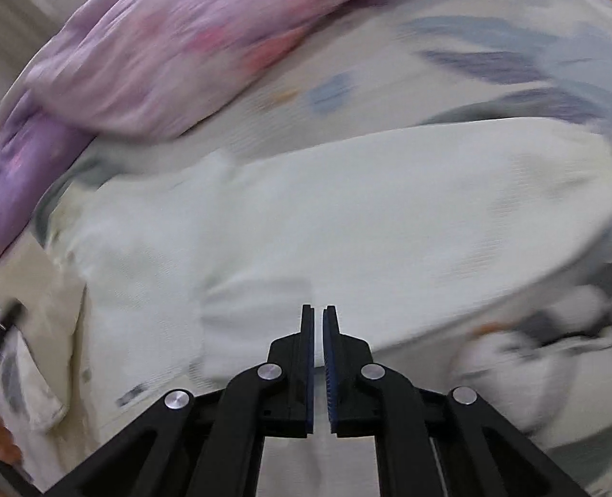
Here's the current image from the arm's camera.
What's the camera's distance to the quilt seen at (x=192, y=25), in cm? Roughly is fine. approximately 31 centimeters
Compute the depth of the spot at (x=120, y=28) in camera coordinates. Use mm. approximately 322 millimeters
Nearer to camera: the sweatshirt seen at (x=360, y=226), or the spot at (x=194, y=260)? the sweatshirt seen at (x=360, y=226)
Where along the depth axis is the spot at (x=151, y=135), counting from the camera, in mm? approximately 397 millimeters
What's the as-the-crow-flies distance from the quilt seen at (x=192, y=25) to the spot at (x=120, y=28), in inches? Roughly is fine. approximately 7 inches
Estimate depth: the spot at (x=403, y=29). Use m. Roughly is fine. approximately 0.32 meters
